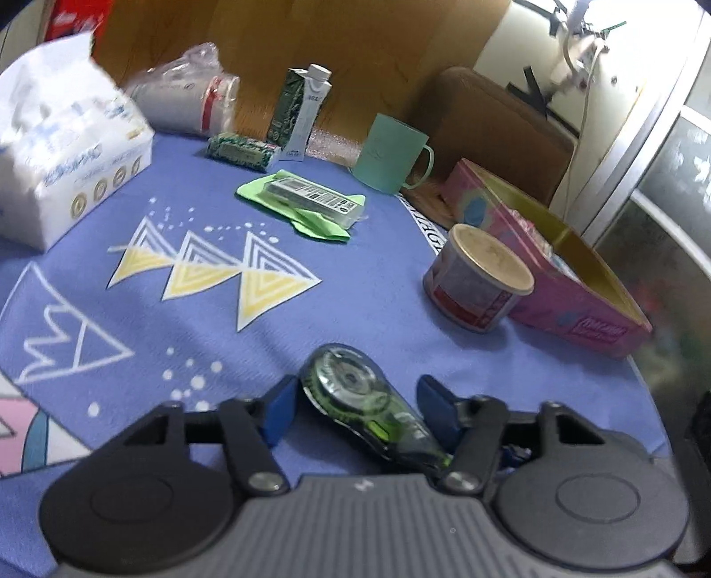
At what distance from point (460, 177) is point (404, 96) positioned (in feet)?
0.527

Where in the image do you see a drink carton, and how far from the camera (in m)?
[302,116], 0.355 m

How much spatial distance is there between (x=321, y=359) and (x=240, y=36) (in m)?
0.472

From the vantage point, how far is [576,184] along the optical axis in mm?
620

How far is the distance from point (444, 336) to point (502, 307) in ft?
0.183

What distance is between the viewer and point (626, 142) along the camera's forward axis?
1.660 feet

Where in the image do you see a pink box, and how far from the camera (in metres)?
[578, 285], 0.278 metres

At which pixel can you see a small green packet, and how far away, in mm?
(240, 149), 306 mm

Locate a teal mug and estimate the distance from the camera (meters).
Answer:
(391, 156), 0.411 meters

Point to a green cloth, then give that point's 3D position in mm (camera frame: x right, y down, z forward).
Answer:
(311, 218), at (-44, -74, 271)

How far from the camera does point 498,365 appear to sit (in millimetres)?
247

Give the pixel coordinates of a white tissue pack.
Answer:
[67,156]

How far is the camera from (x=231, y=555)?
0.037 m

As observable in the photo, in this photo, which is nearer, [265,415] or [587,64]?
[265,415]

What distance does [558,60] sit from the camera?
39.5cm

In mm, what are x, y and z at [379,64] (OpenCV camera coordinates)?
(24, -365, 403)

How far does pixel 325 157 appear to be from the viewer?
0.450m

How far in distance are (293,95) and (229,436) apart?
0.393 metres

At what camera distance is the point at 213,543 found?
0.129 ft

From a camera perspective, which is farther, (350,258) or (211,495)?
(350,258)

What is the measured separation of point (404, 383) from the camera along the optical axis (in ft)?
0.639

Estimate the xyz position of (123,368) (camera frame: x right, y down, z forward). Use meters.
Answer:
(-0.113, 0.030, 0.124)

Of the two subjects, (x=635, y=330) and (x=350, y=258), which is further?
(x=635, y=330)
